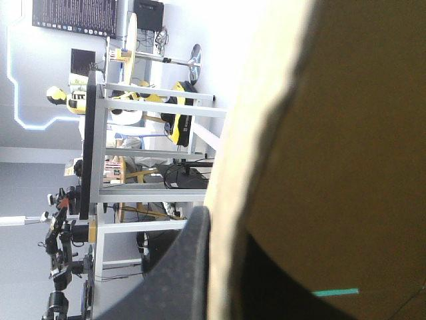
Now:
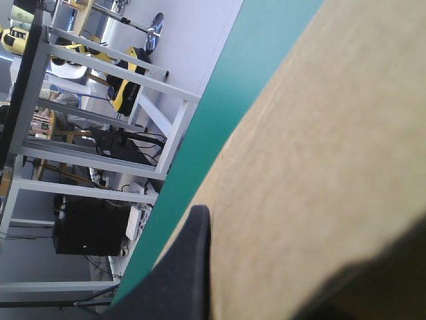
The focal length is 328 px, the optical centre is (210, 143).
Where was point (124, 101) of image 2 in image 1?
[180, 133]
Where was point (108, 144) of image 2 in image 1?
[173, 176]
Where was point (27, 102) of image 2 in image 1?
[97, 154]
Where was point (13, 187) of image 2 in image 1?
[99, 232]
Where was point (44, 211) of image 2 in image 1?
[130, 250]
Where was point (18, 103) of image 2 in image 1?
[90, 156]
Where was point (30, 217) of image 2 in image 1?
[120, 258]
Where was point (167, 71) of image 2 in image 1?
[213, 96]
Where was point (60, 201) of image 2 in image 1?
[142, 238]
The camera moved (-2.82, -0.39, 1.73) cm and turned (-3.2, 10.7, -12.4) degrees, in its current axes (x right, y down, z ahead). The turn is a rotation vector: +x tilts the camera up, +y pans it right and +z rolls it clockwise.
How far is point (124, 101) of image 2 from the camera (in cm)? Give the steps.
In image 1: (180, 133)
Lens distortion: small
Corrected for the turn = (180, 133) rotated by (3.2, -10.7, 12.4) degrees = (122, 101)
Parallax in x = 122 - 124 = -2 px, too small to triangulate
Depth: about 331.7 cm
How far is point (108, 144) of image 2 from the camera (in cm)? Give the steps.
In image 1: (173, 176)
Lens distortion: small
Corrected for the turn = (173, 176) rotated by (3.2, -10.7, 12.4) degrees = (105, 143)
Parallax in x = 105 - 108 = -3 px, too small to triangulate
Depth: about 239.2 cm
